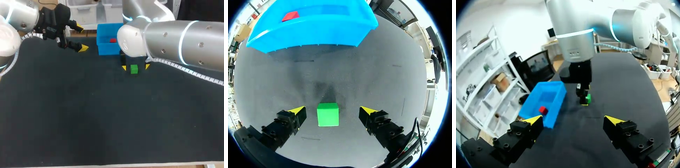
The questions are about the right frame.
which nearer the spot at pixel (525, 69) vs the spot at pixel (643, 104) - the spot at pixel (643, 104)
d(the box @ (555, 104), the spot at pixel (643, 104)) - 39.1 centimeters
measured depth of the spot at pixel (603, 49) - 261.9 centimeters
estimated depth of the box @ (555, 104) - 33.5 centimeters
camera range gap the spot at pixel (557, 56) over the spot at pixel (587, 142) - 302.3 centimeters
the spot at pixel (639, 95) range from camera - 29.1 centimeters
camera-to-spot at pixel (633, 93) distance - 31.4 centimeters
